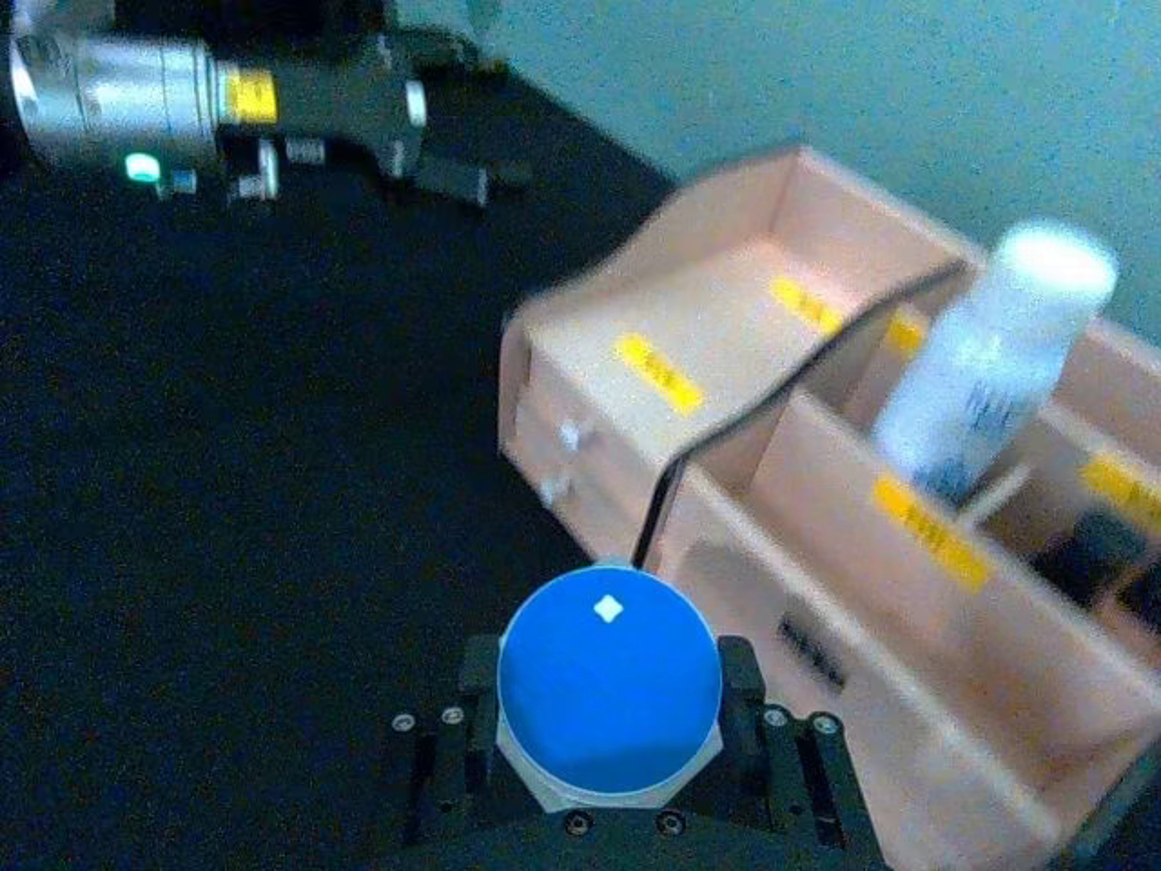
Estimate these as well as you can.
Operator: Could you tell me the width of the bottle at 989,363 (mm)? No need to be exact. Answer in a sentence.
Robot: To fit around the bottle at 989,363, the fingers should spread 43 mm.
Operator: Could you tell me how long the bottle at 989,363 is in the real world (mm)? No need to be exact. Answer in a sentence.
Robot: End to end, the bottle at 989,363 spans about 98 mm.
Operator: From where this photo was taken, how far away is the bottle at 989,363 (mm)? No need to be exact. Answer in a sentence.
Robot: From the viewpoint of this photo, the bottle at 989,363 is 232 mm away.
